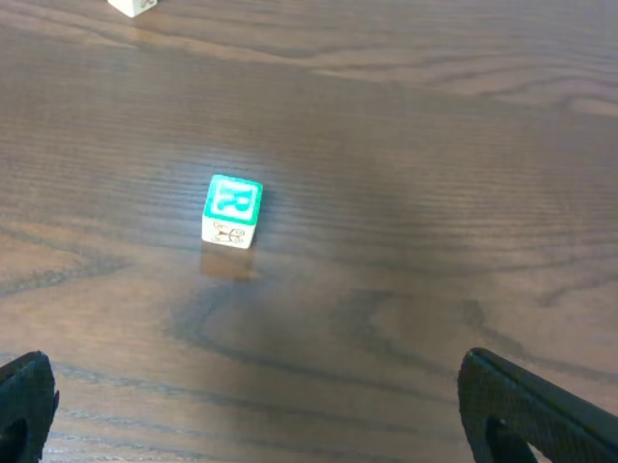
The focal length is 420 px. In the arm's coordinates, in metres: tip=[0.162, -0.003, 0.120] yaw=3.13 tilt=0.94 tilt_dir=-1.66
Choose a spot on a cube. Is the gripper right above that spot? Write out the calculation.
Cube: pixel (233, 197)
Where the gripper would land: (221, 425)
Gap right in the picture: about 0.001 m
Gap up in the picture: about 0.116 m
Picture right, in the arm's axes = (cos(yaw), sin(yaw)) = (cos(3.13), sin(3.13)) = (-1.000, 0.012)
Picture up, in the arm's axes = (-sin(yaw), cos(yaw)) = (-0.012, -1.000)
Move = gap right * picture right + gap up * picture up = 0.001 * (-1.000, 0.012) + 0.116 * (-0.012, -1.000) = (-0.002, -0.116) m
Target = tip + move = (0.162, -0.003) + (-0.002, -0.116) = (0.160, -0.119) m
Distance to move = sqrt((-0.002)^2 + (-0.116)^2) = 0.116 m
Lined up (within 0.02 m)? 0.116 >= 0.02, so no
